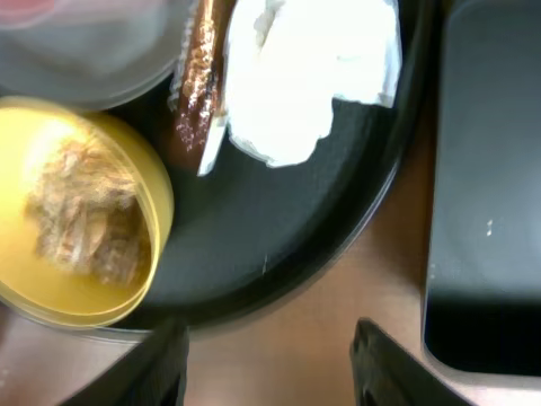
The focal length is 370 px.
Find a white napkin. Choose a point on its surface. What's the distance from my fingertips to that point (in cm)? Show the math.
Where the fingertips would meet: pixel (266, 336), depth ≈ 9.5 cm
White napkin: pixel (313, 49), depth ≈ 14.9 cm
Ahead = object depth - fingertip depth = 14.9 - 9.5 = 5.4 cm
Right of the fingertips ≈ 1.9 cm
Down from the fingertips ≈ -9.7 cm
Straight-line distance = √(ahead² + right² + down²) = √(5.4² + 1.9² + (-9.7)²) = 11.3 cm
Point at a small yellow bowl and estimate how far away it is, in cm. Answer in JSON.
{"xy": [8, 133], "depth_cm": 19.4}
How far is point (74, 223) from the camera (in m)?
0.208
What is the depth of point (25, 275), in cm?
22.0
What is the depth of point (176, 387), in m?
0.088
